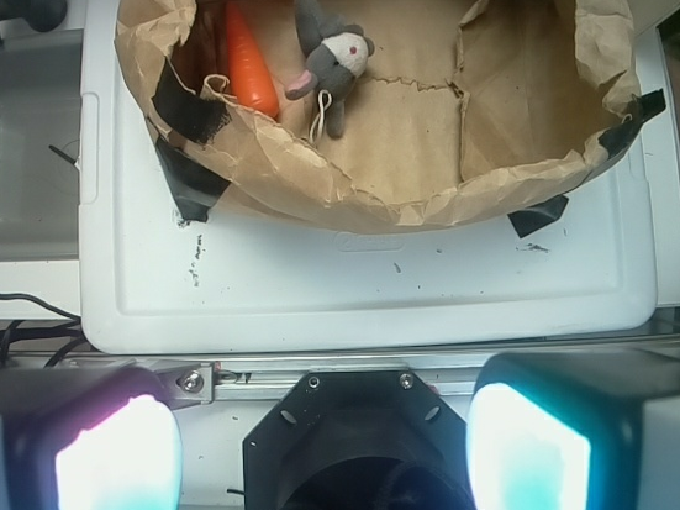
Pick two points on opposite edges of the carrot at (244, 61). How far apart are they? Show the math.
Physical size: about 2.4 cm
Endpoints: (228, 67), (262, 56)
Apparent size = sqrt((262 - 228)^2 + (67 - 56)^2) = 36 px
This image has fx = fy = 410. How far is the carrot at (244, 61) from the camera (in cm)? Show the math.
Distance = focal length * physical size / apparent size = 410 * 2.4 / 36 = 27.3 cm
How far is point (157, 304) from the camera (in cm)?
28.7
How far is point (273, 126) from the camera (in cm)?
16.2
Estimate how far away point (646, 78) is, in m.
0.292
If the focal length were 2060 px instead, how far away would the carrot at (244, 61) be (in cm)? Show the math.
Distance = focal length * physical size / apparent size = 2060 * 2.4 / 36 = 137.3 cm
